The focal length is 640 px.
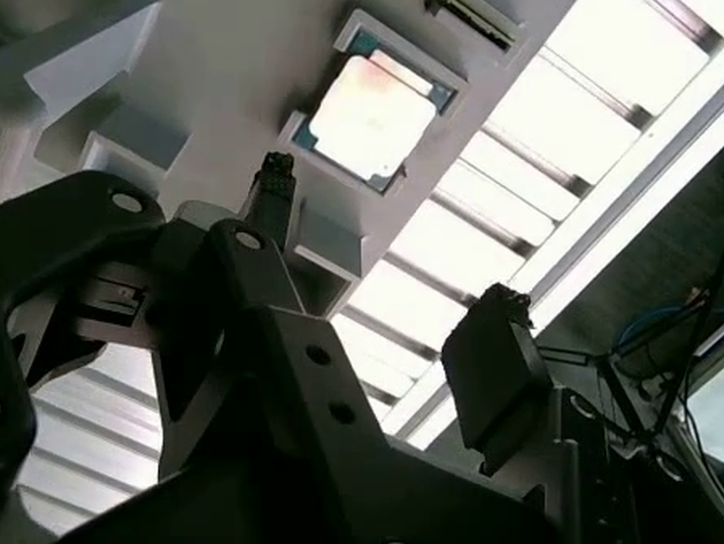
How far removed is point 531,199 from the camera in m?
0.317

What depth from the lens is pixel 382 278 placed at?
338 millimetres

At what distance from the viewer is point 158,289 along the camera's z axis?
102 millimetres

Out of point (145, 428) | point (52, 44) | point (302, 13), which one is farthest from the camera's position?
point (145, 428)

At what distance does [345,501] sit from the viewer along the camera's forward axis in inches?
2.58

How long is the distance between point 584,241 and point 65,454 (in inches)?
13.35

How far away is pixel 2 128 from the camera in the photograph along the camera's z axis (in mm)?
144

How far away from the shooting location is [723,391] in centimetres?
130.6

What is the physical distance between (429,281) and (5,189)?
8.79 inches

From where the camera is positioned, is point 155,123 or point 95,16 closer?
point 95,16

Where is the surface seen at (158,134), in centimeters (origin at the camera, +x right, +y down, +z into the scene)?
(-8.8, -5.9, 27.7)

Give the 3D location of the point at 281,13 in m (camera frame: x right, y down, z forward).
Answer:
(-0.033, -0.105, 0.265)

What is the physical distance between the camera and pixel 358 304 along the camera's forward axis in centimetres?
34.6

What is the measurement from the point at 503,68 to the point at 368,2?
0.207 feet

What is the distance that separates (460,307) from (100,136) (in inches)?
7.80

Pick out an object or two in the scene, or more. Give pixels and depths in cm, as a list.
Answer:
- cpu (371, 118): 27.3 cm

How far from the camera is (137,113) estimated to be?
0.281 metres

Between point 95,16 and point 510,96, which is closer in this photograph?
point 95,16
